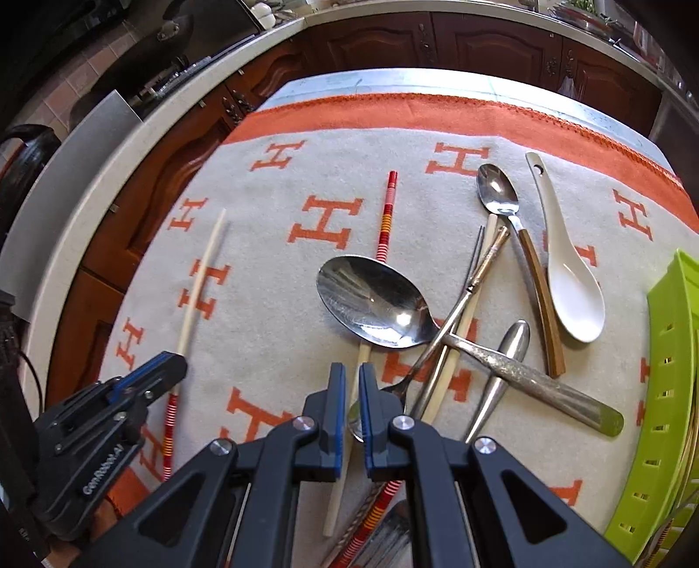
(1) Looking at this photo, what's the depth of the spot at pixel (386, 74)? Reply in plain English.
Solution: That's 28.0cm.
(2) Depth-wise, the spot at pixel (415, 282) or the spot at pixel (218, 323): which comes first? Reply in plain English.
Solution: The spot at pixel (415, 282) is closer to the camera.
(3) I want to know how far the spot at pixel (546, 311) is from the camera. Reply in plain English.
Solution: Approximately 11.5cm.
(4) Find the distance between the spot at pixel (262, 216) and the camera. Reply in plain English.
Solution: About 20.2cm from the camera.
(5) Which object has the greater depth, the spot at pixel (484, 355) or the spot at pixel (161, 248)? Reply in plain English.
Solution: The spot at pixel (161, 248), by depth.
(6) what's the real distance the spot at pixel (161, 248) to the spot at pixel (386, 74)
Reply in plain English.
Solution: It's about 37.4cm.
